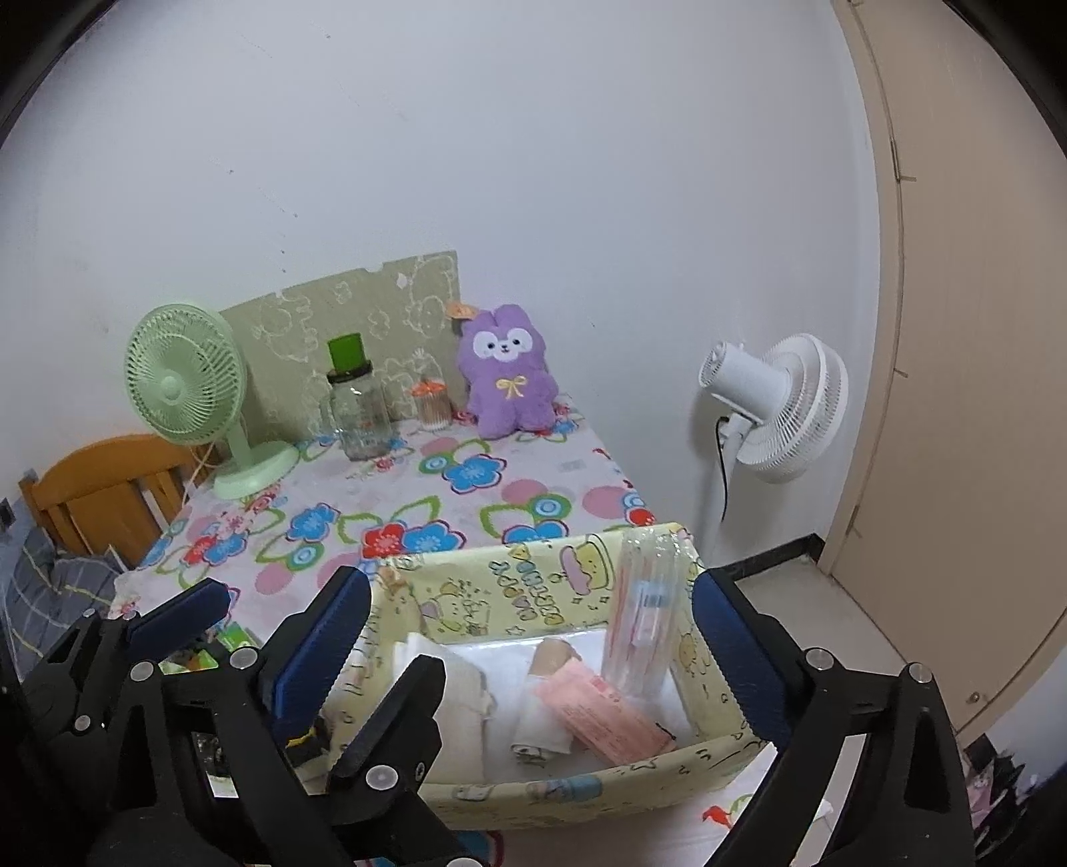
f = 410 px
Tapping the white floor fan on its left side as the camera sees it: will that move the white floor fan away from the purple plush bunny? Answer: yes
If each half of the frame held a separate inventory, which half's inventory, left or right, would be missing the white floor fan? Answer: left
